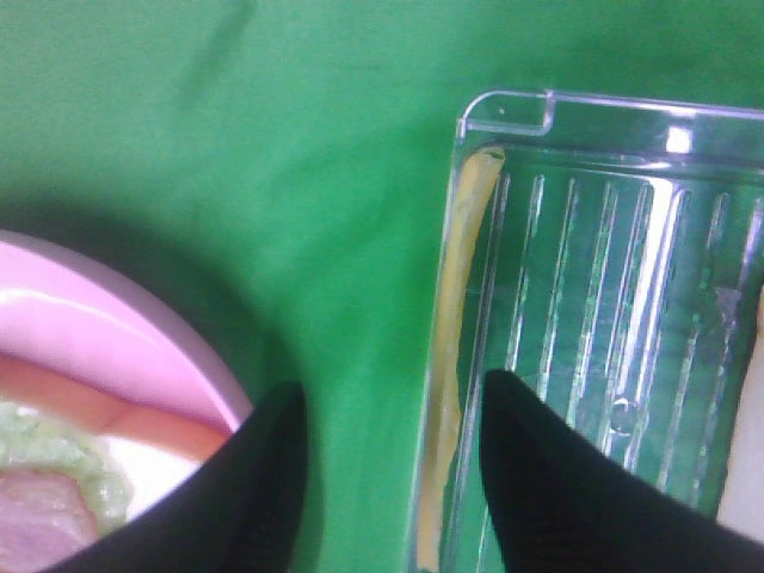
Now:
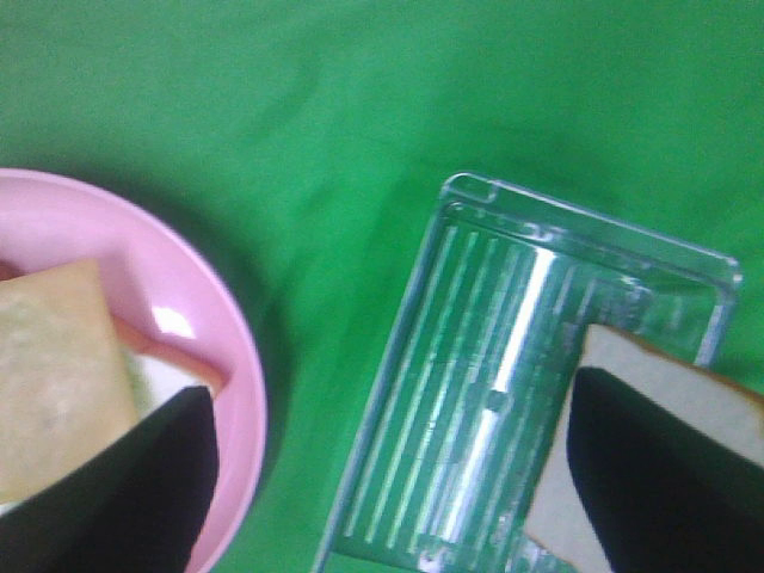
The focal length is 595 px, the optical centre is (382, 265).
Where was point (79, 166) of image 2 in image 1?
out of view
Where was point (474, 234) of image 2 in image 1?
[540, 178]
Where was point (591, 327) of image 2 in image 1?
[762, 290]
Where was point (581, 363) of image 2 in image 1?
[757, 347]
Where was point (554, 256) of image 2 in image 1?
[681, 186]
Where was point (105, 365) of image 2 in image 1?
[54, 460]
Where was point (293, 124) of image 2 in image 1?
[234, 71]
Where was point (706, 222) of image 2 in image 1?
out of view
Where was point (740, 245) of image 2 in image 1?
out of view
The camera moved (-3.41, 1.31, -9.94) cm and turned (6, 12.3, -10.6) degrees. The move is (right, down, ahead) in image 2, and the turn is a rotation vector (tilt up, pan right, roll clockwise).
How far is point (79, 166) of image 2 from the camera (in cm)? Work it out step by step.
Match in image 1: out of view, so can't triangulate
Estimated depth ≈ 27.4 cm
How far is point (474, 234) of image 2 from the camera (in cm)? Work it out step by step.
Match in image 1: (540, 178)
Lens distortion: small
Corrected for the turn = (540, 178) rotated by (-6, -12.3, 10.6) degrees = (416, 260)
Shift in x = 416 - 474 = -58 px
Pixels from centre = 416 - 382 = 34 px
Depth = (focal length × move right - pixels from centre × move ahead) / shift = (595 × (-3.41) - 34 × (-9.94)) / (-58) = (-2028.95 - (-337.96)) / (-58) = -1690.99 / (-58) = 29.2 cm
